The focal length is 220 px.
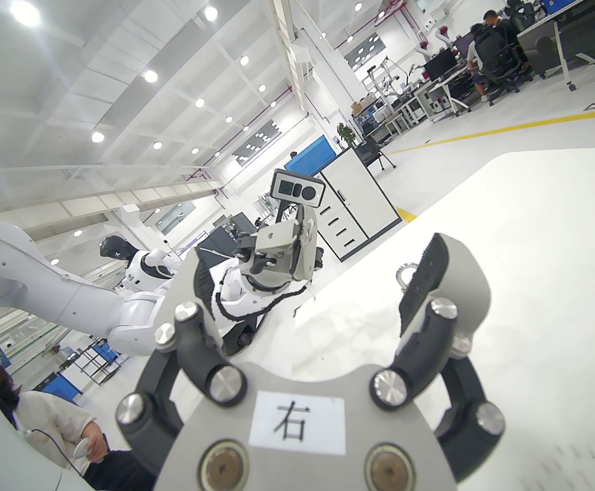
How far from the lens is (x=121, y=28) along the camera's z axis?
269.9cm

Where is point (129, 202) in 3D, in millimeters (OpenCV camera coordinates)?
(-4305, -797, 5305)

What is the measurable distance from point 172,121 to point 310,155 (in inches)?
189.66

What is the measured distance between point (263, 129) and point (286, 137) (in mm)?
703

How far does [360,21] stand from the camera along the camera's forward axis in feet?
18.137

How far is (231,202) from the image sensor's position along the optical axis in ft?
24.014

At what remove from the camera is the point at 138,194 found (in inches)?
224.95

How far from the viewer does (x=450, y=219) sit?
436mm

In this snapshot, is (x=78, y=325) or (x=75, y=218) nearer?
(x=78, y=325)

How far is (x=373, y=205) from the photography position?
85.70 inches

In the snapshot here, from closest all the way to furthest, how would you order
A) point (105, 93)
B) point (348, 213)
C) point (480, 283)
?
point (480, 283) → point (348, 213) → point (105, 93)

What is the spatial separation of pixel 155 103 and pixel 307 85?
12.877 ft

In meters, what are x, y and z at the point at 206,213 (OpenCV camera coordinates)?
(-3.081, -0.694, 7.091)

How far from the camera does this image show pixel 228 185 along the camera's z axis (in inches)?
286.97

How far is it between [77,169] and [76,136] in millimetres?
851

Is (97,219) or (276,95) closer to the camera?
(97,219)

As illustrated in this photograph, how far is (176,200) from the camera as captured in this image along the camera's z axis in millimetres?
6477

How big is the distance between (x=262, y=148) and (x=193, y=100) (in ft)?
7.277

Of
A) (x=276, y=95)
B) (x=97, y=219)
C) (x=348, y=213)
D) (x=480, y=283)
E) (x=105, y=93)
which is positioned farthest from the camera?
(x=276, y=95)

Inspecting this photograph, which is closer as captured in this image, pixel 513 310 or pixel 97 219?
pixel 513 310

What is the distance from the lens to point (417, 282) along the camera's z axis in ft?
0.322

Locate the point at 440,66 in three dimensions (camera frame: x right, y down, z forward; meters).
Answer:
(2.638, -3.228, 4.135)

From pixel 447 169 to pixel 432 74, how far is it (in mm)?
3172
